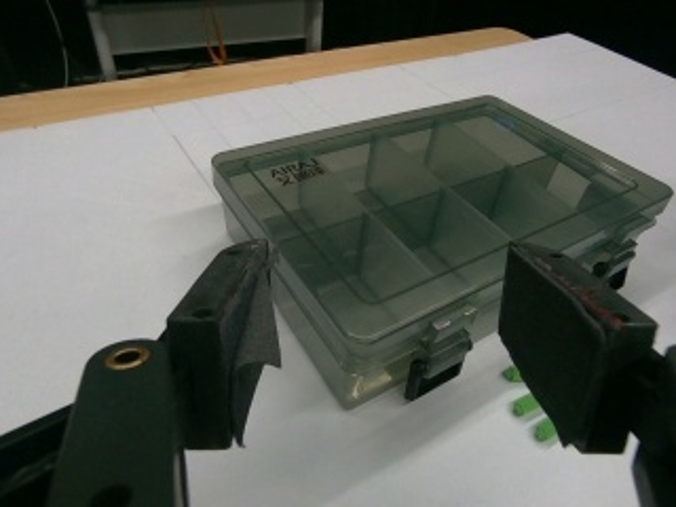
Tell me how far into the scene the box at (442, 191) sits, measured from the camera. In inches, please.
9.2 inches.
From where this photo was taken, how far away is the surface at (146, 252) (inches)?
9.4 inches.
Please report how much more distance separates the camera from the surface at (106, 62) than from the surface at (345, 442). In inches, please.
50.2 inches.
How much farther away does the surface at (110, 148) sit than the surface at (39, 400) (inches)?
5.2 inches.
